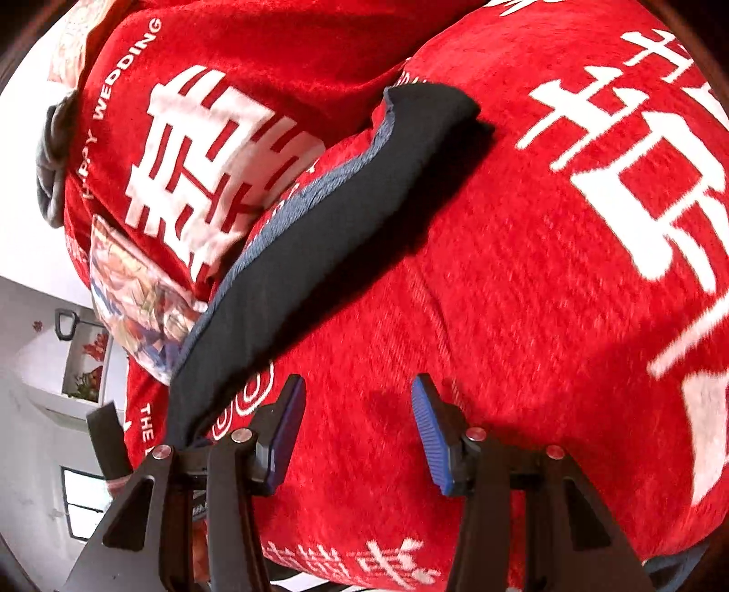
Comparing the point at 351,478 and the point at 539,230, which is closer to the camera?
the point at 539,230

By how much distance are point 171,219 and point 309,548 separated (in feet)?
1.77

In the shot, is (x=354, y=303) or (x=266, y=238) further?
(x=266, y=238)

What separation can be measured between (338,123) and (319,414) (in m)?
0.38

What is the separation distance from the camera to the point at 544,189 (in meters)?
0.09

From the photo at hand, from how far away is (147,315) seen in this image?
457 millimetres

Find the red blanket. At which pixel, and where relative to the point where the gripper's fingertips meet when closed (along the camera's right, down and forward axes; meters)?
(546, 273), offset (0.072, -0.051, -0.040)

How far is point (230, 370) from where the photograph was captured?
237 millimetres

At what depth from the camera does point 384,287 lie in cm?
16.6

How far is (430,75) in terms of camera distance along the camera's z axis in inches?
7.78

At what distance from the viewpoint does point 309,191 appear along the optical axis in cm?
25.0

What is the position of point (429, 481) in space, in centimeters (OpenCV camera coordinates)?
(3.4, 8.0, 11.1)

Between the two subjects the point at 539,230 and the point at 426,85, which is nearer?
the point at 539,230

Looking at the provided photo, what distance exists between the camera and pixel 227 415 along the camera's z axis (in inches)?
10.40

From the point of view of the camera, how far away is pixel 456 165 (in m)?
0.14

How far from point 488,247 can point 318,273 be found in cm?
10.0

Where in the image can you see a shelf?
(59, 364)

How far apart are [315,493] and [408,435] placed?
0.272ft

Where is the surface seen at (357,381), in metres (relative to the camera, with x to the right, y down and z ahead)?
(0.000, 0.040, 0.156)
